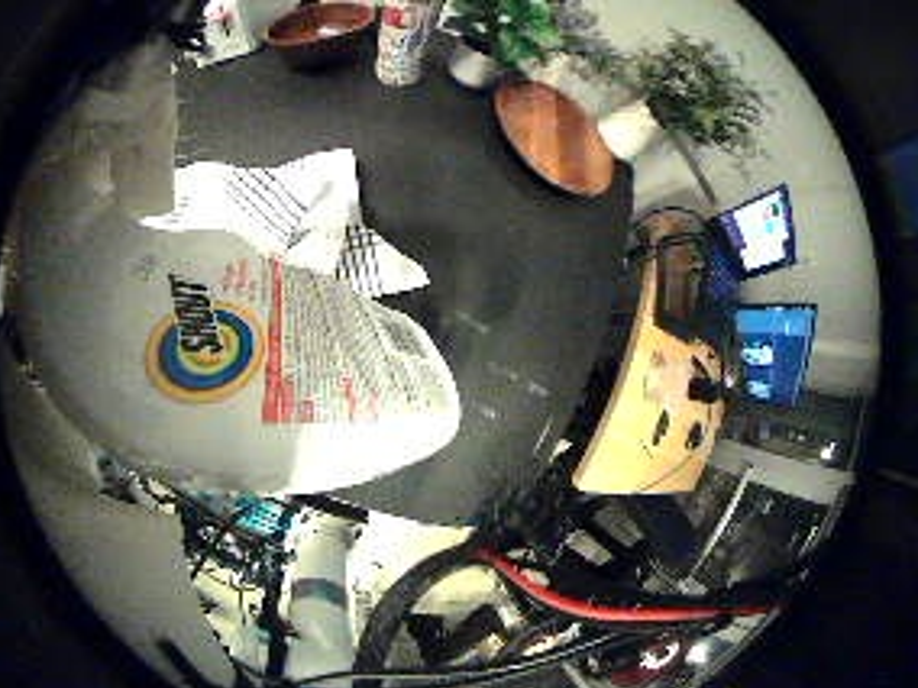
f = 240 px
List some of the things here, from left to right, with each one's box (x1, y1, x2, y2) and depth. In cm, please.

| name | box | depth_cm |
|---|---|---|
| striped white cloth | [142, 149, 430, 297] | 20.0 |
| brown wooden bowl | [495, 81, 614, 197] | 32.1 |

